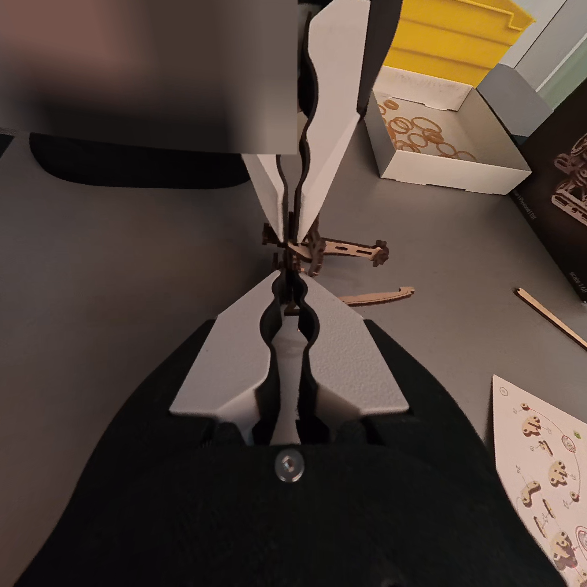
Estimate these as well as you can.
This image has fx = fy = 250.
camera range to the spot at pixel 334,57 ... 10.5 cm
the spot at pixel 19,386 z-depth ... 13.4 cm
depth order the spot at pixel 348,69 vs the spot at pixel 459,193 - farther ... the spot at pixel 459,193
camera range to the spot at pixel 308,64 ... 10.6 cm
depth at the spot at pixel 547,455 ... 16.5 cm
